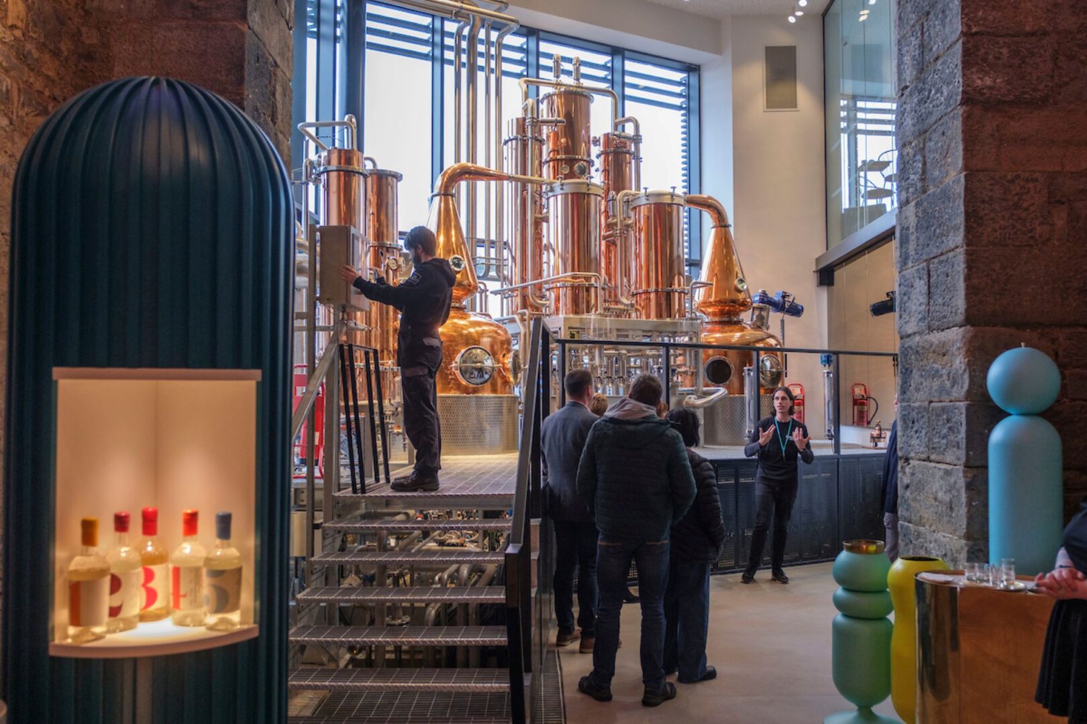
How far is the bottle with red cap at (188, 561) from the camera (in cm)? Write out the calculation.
Endpoints: (188, 509), (186, 626)
Actual size ≈ 28.9 cm
Size in the image = sqrt((188 - 186)^2 + (626 - 509)^2) = 117 px
Focal length ≈ 870 px
Depth = focal length * actual size / size in the image = 870 * 28.9 / 117 = 214.9 cm
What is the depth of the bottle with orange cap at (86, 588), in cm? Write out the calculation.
Endpoints: (88, 517), (88, 641)
Actual size ≈ 29.2 cm
Size in the image = 641 - 517 = 124 px
Depth = focal length * actual size / size in the image = 870 * 29.2 / 124 = 204.9 cm
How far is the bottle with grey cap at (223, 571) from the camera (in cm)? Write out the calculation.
Endpoints: (223, 512), (223, 631)
Actual size ≈ 29.4 cm
Size in the image = 631 - 512 = 119 px
Depth = focal length * actual size / size in the image = 870 * 29.4 / 119 = 214.9 cm
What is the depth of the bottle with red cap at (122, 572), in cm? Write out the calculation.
Endpoints: (123, 511), (125, 630)
Actual size ≈ 28.8 cm
Size in the image = sqrt((125 - 123)^2 + (630 - 511)^2) = 119 px
Depth = focal length * actual size / size in the image = 870 * 28.8 / 119 = 210.6 cm
